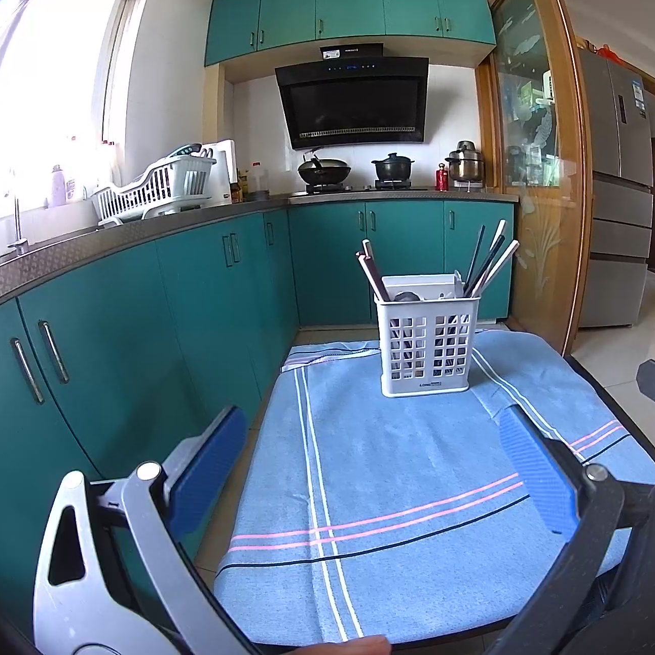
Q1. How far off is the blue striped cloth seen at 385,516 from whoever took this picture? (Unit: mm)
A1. ~278mm

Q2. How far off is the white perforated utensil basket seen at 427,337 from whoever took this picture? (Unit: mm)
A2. ~432mm

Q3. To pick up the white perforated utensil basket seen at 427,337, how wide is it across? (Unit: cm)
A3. ~13.5cm

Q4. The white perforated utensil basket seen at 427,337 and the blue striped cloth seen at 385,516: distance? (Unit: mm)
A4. ~245mm

